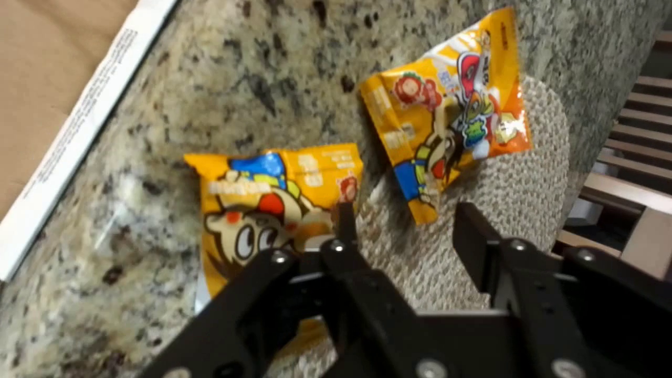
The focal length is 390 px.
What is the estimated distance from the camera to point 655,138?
93.3 cm

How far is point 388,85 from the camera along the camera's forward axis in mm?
188

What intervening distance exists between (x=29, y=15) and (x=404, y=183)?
0.666 ft

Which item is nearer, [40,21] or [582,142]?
[40,21]

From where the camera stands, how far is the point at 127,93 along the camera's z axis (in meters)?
0.19

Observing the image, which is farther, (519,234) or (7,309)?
(519,234)

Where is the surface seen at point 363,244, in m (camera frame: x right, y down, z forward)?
(0.014, 0.031, 0.221)

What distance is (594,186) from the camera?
66.3 cm

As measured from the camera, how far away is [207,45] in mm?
137

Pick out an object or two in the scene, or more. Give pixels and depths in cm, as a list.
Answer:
- round mat (420,279): 27.7 cm

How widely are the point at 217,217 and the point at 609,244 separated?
741 mm

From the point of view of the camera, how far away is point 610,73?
0.43 meters

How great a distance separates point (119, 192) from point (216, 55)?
5.9cm

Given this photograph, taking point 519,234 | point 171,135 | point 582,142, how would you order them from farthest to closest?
point 582,142
point 519,234
point 171,135

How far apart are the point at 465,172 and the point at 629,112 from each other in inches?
38.69

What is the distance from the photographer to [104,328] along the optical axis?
0.14 metres

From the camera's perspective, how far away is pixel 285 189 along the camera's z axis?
0.517 feet

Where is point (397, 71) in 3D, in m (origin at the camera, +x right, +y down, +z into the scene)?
(0.029, -0.058, 0.189)
